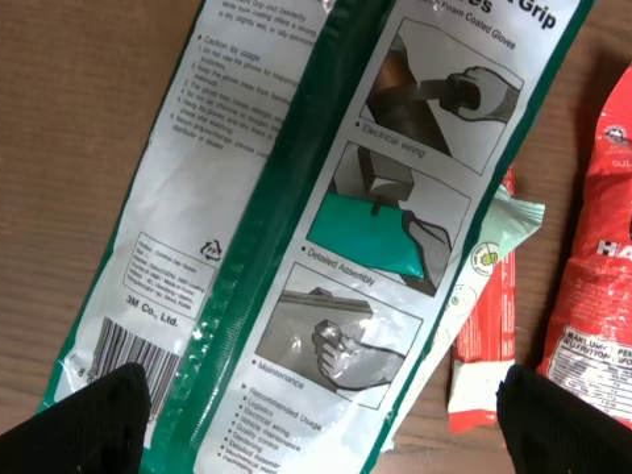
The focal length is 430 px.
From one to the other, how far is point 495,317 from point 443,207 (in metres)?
0.07

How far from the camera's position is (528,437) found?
83 mm

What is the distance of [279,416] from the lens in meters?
0.15

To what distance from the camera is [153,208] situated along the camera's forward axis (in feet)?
0.54

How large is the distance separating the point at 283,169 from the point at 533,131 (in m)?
0.12

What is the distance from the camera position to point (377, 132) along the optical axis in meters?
0.15

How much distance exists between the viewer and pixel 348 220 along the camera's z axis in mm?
148

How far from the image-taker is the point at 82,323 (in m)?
0.18

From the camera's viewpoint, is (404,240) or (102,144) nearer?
(404,240)

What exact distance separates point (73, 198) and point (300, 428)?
13.0cm

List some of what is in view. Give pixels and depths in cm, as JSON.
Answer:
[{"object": "barcode", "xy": [128, 349], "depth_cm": 16.2}]

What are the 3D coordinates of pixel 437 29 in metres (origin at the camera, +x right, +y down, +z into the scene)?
(0.042, -0.071, 0.146)

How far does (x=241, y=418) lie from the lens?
15.7 cm

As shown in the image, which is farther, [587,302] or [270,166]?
[587,302]

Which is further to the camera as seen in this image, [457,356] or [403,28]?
[457,356]

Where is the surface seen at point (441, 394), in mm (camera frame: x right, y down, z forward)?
(58, 73, 197)

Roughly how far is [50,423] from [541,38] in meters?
0.18

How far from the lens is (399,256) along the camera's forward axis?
14.7 centimetres
